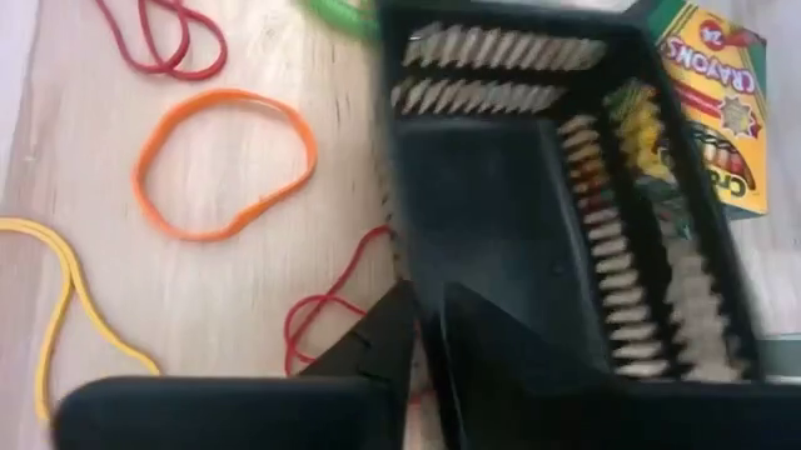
horizontal and vertical gripper correction for the box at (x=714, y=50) (centimetres): 14.1 right / 6.8 up
the box depth from viewpoint (centimetres): 19.3
